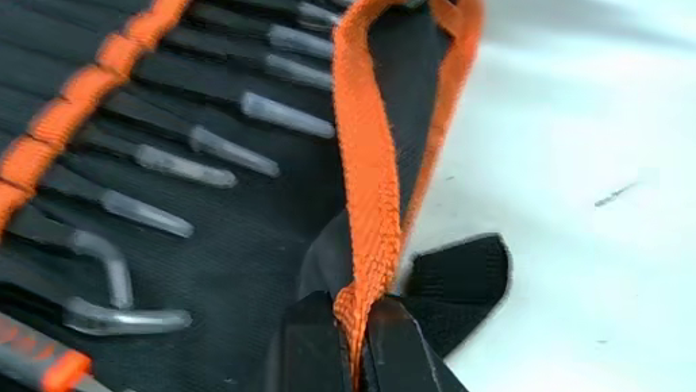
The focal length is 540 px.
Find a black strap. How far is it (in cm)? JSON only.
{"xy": [454, 285], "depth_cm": 12.1}
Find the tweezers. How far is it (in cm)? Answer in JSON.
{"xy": [203, 139], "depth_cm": 15.1}
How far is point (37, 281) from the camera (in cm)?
12.3
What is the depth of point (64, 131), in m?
0.151
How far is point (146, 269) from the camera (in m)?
0.130
